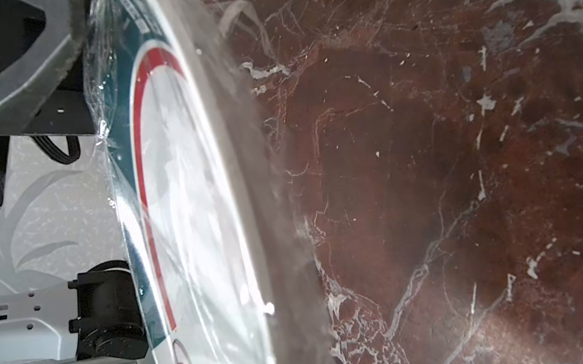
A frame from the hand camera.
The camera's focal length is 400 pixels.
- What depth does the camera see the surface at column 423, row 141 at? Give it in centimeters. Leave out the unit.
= 24.9
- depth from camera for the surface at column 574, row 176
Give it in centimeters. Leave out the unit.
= 17.9
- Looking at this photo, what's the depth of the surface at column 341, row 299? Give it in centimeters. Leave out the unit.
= 30.7
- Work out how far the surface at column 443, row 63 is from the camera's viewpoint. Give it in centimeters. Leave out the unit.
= 23.8
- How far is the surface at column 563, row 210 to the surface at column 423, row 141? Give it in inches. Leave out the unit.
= 3.4
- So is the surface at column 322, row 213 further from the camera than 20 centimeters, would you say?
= yes
